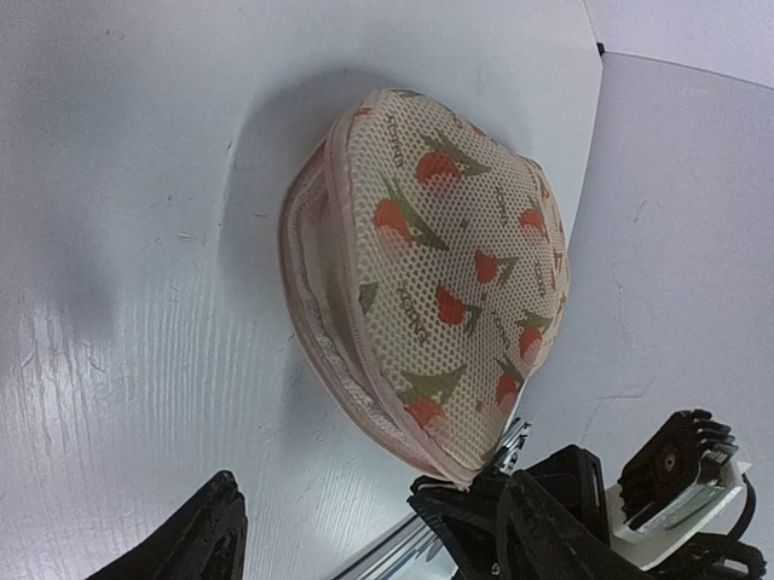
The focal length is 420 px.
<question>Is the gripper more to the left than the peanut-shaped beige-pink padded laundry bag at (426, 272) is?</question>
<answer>yes</answer>
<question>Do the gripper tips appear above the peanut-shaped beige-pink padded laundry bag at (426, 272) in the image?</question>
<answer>no</answer>
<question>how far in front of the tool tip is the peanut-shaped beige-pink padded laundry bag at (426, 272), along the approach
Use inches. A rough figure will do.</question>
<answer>3 in</answer>
